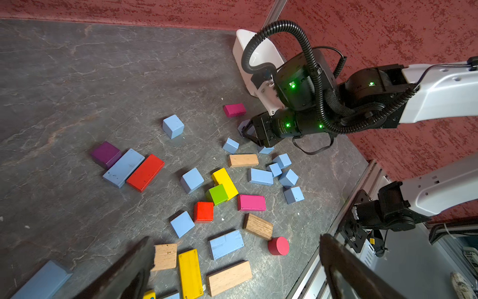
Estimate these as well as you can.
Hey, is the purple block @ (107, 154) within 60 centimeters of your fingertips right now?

yes

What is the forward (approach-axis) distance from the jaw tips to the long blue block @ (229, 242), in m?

Close to 0.134 meters.

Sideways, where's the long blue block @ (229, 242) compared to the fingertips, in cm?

Probably 1.3 centimeters to the left.

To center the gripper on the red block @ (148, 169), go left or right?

Left for the red block @ (148, 169).

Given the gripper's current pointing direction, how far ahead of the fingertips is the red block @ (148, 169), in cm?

18.7 centimeters along the approach axis.

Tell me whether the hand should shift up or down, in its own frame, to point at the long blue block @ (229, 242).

Move the gripper down.

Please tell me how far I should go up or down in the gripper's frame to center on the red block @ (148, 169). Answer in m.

The up/down offset of the red block @ (148, 169) from the tool axis, in gripper coordinates, is 0.078 meters down.

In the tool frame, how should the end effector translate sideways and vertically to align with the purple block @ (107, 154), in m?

Move 0.208 meters to the left and 0.041 meters down.

